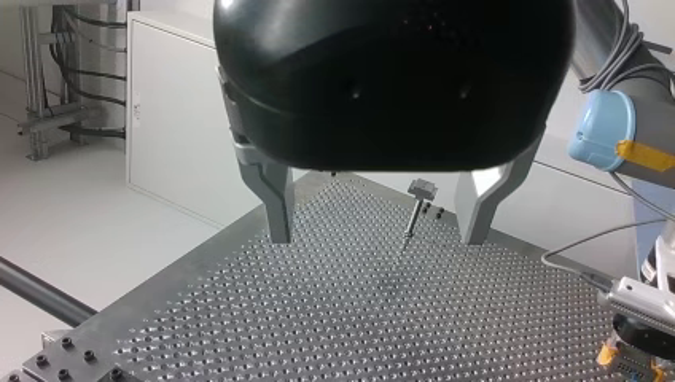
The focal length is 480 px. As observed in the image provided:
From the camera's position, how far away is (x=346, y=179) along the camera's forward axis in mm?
1030

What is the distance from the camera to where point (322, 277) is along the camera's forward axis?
2.357 ft

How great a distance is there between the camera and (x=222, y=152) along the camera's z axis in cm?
178.2

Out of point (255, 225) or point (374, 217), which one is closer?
point (255, 225)

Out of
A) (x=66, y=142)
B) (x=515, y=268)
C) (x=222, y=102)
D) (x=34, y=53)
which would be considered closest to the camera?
(x=515, y=268)

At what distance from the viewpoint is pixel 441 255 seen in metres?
0.85

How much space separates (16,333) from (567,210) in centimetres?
160.8

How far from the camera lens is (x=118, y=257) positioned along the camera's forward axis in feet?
5.70

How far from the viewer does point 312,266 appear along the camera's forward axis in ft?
2.42

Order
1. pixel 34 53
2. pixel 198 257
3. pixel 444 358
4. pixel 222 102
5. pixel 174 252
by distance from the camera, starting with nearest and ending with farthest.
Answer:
pixel 444 358 < pixel 198 257 < pixel 222 102 < pixel 174 252 < pixel 34 53

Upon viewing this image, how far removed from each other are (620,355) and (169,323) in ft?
1.74

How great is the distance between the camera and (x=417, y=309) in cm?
70.7

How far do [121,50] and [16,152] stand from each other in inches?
28.36

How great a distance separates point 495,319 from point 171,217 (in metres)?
1.59

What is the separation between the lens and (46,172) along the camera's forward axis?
6.841 feet

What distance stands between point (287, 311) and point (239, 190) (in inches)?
48.90

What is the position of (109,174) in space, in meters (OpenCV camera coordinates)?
(-1.050, -0.143, 2.179)

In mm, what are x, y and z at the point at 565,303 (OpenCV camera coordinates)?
(372, 162, 811)

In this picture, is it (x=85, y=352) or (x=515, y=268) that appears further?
(x=515, y=268)

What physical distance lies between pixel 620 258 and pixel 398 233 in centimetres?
84.3

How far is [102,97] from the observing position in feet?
6.92

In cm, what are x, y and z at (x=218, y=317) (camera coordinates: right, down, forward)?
(-15.4, 13.8, 60.0)

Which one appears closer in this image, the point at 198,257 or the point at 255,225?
the point at 198,257
